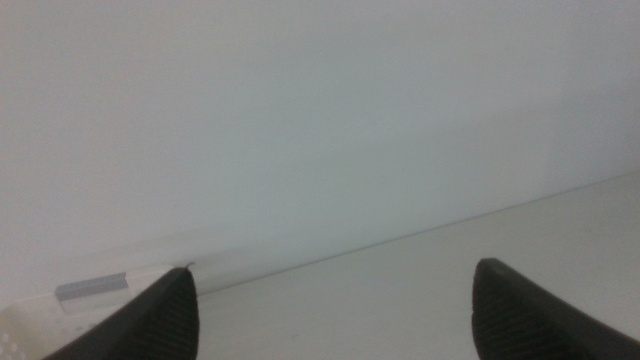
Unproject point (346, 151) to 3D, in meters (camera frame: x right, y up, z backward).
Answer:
(0.029, 0.040, -0.594)

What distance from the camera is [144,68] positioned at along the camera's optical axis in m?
0.471

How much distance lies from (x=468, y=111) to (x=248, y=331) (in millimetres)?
413

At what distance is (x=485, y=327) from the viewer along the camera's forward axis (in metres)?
0.110

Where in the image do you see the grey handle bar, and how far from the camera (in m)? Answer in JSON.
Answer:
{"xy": [93, 288], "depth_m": 0.482}

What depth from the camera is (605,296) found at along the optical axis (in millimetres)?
569

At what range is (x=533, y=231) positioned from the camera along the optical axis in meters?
0.682

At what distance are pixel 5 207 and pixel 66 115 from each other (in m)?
0.133

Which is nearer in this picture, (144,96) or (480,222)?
(144,96)

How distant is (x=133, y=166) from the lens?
1.712ft

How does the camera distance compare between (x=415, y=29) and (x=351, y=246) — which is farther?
(x=351, y=246)

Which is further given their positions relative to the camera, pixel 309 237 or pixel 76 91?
pixel 309 237

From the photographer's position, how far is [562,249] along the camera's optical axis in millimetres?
643

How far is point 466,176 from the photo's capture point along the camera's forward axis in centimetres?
67.7

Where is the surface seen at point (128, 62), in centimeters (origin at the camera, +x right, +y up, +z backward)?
(-20.0, 12.2, -46.3)

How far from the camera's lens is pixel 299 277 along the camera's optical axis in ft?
2.156

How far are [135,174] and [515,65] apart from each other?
1.628 feet

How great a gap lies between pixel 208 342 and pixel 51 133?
0.308m
